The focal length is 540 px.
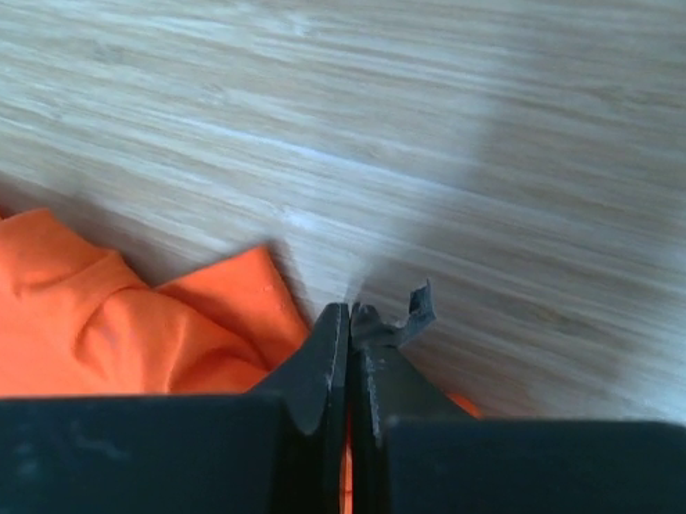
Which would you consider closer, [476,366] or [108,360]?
[476,366]

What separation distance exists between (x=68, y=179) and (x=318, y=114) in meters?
0.108

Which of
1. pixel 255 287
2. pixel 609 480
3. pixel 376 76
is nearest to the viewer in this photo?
pixel 609 480

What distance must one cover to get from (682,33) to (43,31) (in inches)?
7.18

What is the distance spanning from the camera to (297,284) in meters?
0.161

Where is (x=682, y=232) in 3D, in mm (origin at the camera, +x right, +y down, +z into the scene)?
(70, -5, 109)

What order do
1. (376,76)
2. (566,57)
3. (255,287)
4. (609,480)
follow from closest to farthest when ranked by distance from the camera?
(609,480) → (566,57) → (376,76) → (255,287)

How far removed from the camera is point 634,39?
10.2cm

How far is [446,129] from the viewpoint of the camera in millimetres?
125

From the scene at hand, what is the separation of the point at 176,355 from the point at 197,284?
23mm

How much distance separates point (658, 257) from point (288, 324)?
98mm

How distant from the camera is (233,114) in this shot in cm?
15.2

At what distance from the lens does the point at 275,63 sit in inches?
5.54

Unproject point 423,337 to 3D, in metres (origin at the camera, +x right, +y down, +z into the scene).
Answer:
(0.022, 0.022, 0.146)

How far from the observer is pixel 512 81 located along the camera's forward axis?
0.115 metres

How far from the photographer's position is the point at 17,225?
177mm

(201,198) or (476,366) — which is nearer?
(476,366)

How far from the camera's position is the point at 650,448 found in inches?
1.26

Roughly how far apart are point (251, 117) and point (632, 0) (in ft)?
0.312

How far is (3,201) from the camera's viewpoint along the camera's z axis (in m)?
0.219

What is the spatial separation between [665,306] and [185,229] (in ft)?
0.448

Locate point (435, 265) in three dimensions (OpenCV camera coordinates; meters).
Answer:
(0.024, 0.002, 0.138)

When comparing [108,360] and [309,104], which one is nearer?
[309,104]
